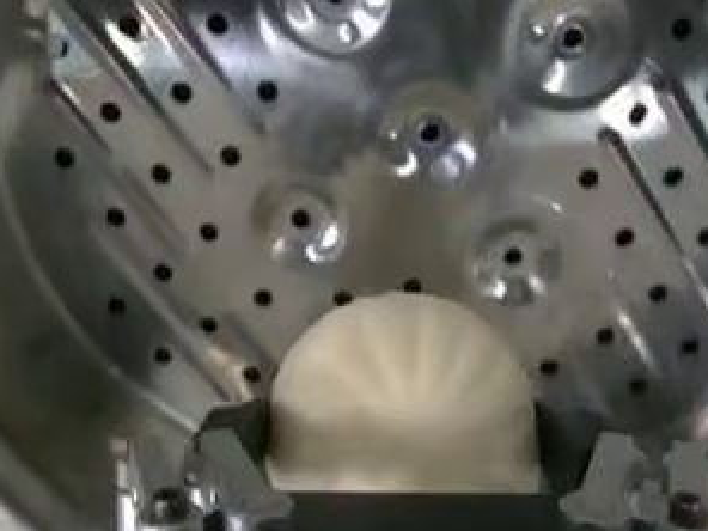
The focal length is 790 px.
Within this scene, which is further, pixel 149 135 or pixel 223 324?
pixel 223 324

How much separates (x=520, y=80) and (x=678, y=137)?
0.175ft

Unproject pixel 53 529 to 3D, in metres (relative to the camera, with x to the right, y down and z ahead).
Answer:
(-0.084, 0.074, 0.224)

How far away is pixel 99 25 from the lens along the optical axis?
0.768 ft

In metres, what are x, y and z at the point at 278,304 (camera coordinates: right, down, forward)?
(-0.026, 0.013, 0.271)

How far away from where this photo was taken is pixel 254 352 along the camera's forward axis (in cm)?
27.9

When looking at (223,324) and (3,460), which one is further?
(223,324)

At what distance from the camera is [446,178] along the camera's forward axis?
0.248 m

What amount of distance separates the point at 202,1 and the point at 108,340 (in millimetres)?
123

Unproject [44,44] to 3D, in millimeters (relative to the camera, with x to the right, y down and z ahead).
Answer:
(-94, -67, 236)

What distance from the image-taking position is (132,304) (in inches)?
10.79

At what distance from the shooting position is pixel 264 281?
0.877 feet

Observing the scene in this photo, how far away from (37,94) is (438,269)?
0.140m

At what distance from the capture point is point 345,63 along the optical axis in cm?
23.5

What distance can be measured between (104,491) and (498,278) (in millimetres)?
145

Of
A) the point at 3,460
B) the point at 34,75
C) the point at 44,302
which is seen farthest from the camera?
the point at 44,302

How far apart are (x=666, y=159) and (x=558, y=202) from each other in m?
0.036

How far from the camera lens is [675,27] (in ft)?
0.755

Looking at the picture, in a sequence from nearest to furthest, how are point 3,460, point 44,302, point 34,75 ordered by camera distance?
point 3,460
point 34,75
point 44,302

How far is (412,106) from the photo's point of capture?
239 mm

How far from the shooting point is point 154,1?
0.230m

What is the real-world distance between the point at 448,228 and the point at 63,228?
128mm

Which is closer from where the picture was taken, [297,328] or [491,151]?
[491,151]
